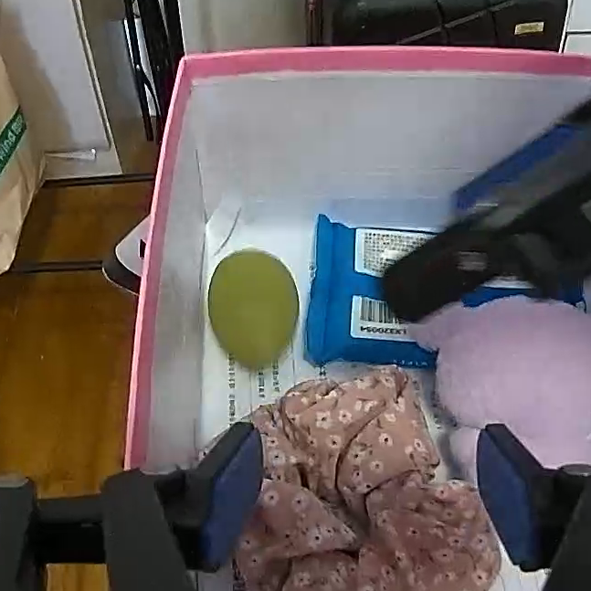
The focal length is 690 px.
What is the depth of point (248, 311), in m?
0.28
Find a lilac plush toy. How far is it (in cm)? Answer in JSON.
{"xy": [528, 366], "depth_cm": 26.1}
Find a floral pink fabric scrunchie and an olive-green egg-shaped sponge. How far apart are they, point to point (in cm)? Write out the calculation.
Floral pink fabric scrunchie: pixel (359, 503), depth ≈ 23.7 cm
Olive-green egg-shaped sponge: pixel (253, 307), depth ≈ 28.4 cm
Offset across the image ≈ 8.2 cm
Depth offset = 28.4 − 23.7 = 4.7 cm
Total distance = √(offset across the image² + depth offset²) = √(8.2² + 4.7²) = 9.5 cm
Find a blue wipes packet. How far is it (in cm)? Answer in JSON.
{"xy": [359, 302], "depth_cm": 30.7}
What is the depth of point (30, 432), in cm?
96.5
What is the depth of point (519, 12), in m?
0.87
